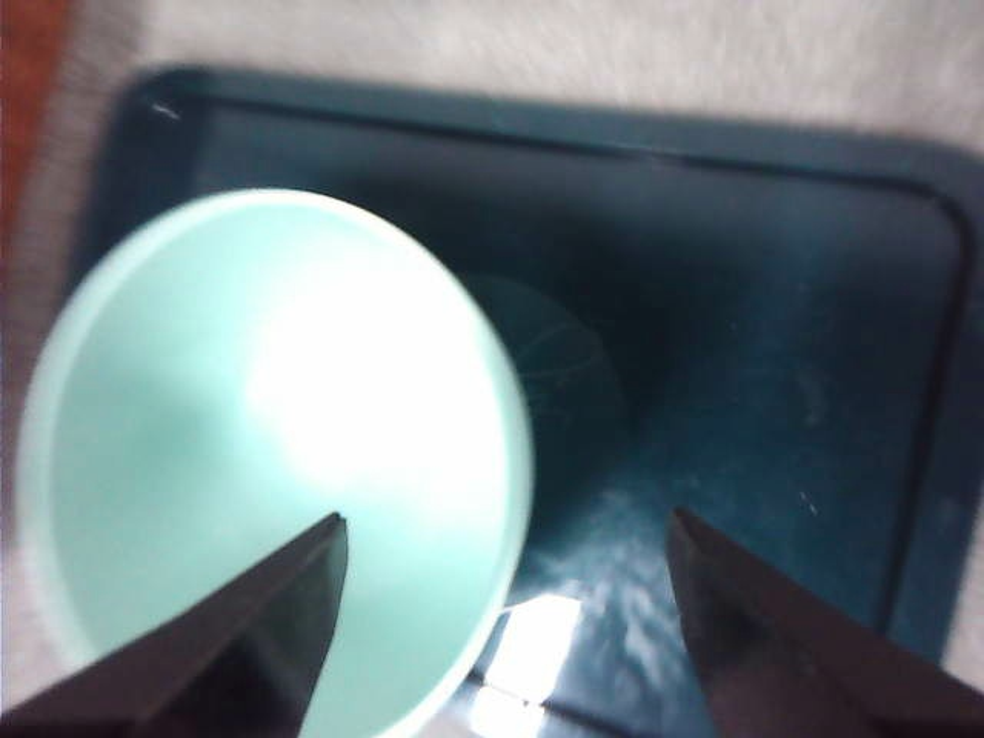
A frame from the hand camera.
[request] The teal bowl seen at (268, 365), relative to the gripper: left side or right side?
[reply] left
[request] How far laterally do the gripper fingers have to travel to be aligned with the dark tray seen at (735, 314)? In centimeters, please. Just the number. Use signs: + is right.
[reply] 5.6
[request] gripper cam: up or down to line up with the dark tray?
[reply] up
